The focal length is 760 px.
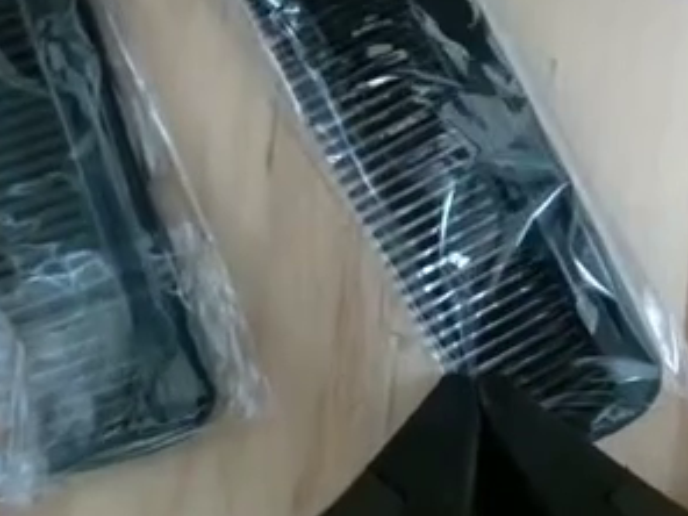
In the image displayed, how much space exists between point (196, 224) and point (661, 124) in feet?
0.24

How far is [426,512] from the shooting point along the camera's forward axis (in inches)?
2.56

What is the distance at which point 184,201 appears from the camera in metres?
0.11

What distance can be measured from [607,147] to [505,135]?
0.02m

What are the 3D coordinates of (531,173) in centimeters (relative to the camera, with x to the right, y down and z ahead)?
(2.9, -1.3, 11.6)

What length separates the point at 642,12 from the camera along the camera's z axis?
0.12 meters

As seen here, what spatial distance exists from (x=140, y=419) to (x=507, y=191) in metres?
0.06

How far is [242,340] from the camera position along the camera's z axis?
110 mm

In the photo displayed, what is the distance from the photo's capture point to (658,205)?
0.12 metres

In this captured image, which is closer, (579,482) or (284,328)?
(579,482)

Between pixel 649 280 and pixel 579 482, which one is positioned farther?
pixel 649 280

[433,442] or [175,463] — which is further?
[175,463]

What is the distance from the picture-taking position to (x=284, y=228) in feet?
0.37

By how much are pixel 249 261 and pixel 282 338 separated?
0.48 inches

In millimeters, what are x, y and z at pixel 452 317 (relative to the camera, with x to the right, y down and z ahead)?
(16, 9, 113)

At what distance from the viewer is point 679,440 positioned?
0.373 feet

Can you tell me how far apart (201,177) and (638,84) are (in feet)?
0.23

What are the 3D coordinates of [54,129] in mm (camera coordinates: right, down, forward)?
(-41, -18, 112)

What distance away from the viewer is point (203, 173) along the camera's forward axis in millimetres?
114

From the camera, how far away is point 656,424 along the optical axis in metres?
0.11
